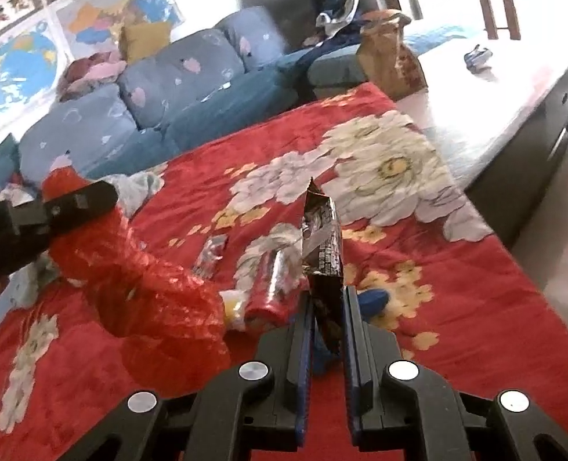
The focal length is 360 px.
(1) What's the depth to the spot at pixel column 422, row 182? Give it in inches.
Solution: Depth: 14.1 in.
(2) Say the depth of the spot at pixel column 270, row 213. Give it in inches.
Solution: Maybe 17.3 in.
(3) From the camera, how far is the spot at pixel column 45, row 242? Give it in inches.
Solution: 6.9 in.
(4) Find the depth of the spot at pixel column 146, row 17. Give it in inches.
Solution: It's roughly 97.9 in from the lens.
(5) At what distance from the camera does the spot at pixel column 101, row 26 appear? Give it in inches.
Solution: Around 91.4 in.
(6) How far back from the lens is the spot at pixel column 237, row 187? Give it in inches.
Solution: About 21.4 in.
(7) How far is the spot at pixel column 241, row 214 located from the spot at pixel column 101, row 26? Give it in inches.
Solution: I'd say 113.4 in.
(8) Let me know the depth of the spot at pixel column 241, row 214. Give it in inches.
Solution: That's 18.5 in.
